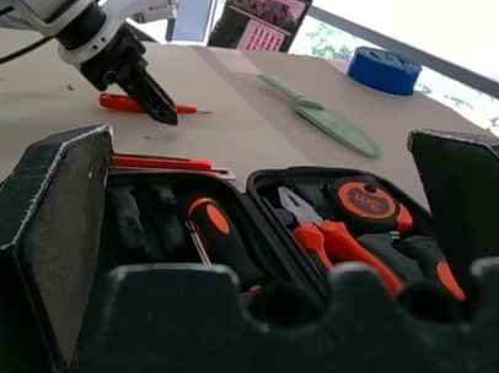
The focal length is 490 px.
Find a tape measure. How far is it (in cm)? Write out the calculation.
Pixel: (379, 69)
Edge pixels: (353, 59), (416, 83)
Apparent size = sqrt((416 - 353)^2 + (83 - 59)^2) = 67 px
Real size: about 10.8 cm
Distance = focal length * real size / apparent size = 490 * 10.8 / 67 = 79.0 cm
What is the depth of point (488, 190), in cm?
7.5
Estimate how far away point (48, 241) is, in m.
0.065
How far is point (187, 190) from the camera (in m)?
0.352
